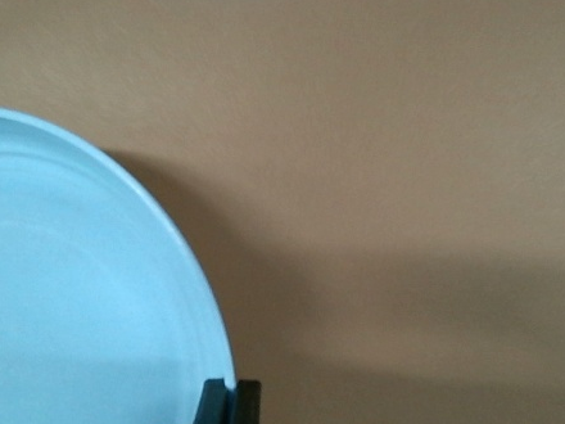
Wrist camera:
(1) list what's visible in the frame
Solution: round dish, gripper fingertips, plain flat surface
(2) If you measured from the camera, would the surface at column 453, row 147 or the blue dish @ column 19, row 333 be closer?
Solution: Should be the blue dish @ column 19, row 333.
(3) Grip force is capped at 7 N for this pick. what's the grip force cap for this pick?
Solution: 7 N
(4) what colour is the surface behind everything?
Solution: It's a tan brown.
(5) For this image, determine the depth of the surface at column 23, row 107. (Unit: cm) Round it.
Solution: Approximately 22 cm.
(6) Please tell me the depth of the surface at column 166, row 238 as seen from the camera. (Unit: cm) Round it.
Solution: 16 cm from the camera.
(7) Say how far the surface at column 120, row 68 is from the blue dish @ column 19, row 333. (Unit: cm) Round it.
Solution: Close to 12 cm.
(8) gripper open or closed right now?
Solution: closed or nearly closed
